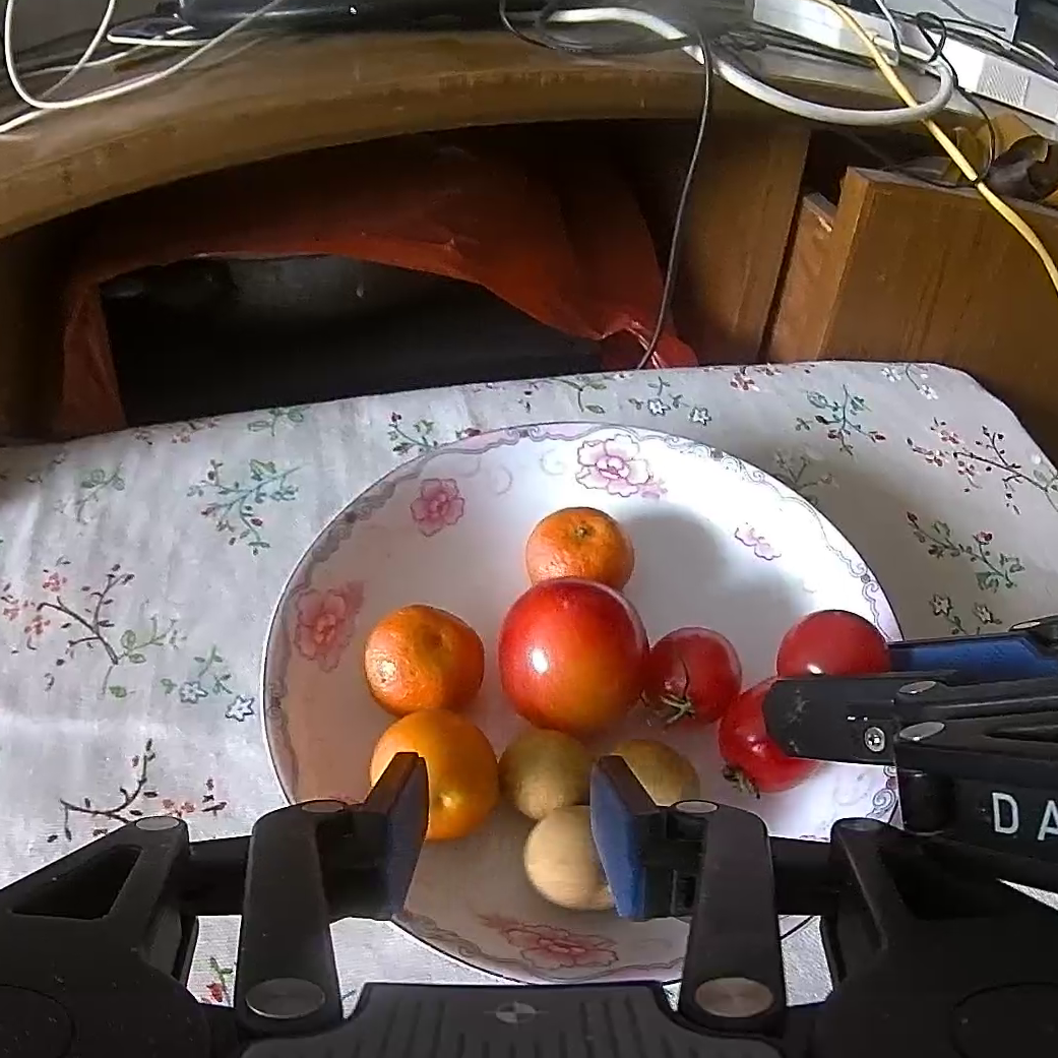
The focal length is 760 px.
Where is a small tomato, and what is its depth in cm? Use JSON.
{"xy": [692, 662], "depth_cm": 20.5}
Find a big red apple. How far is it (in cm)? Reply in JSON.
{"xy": [573, 657], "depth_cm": 19.3}
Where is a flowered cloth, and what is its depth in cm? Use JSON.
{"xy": [40, 624], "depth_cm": 24.3}
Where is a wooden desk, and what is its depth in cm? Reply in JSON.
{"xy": [317, 95], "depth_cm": 22.5}
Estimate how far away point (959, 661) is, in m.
0.152
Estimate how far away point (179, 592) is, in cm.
25.7
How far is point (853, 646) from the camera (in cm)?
16.3
